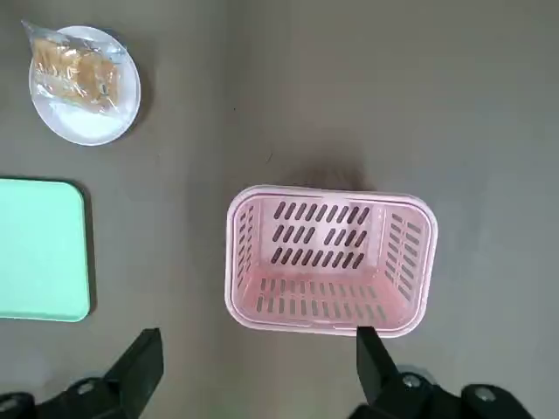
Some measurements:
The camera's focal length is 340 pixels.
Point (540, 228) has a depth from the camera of 58.1 cm.
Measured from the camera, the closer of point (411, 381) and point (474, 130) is point (411, 381).
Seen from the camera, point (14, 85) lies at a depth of 57.2 cm.
